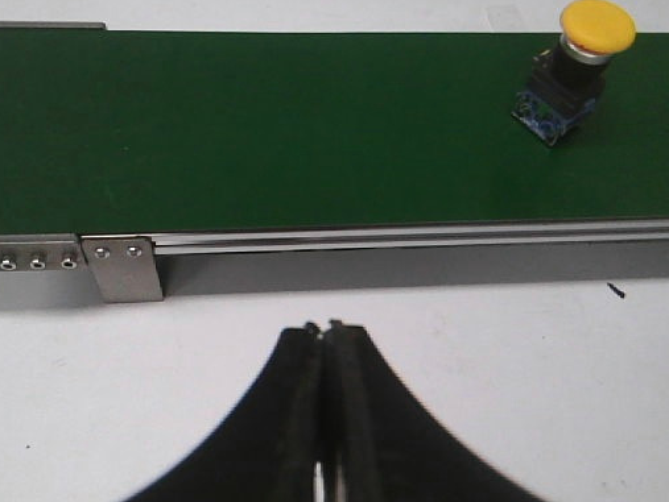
(1) Where along the depth axis is point (519, 493), counting from the camera?
Solution: 7.0 cm
(2) camera to point (302, 411) distance pls
Solution: 8.9 cm
(3) Check whether the distance from the camera to point (180, 287) exceeds 80 cm.
Solution: No
(4) Compute the depth of point (248, 111) in camera coordinates.
Solution: 37.1 cm
(5) Depth of point (13, 310) from the viewer?
Solution: 36.8 cm
(6) need distance point (13, 310) to point (519, 493)
Solution: 36.0 cm
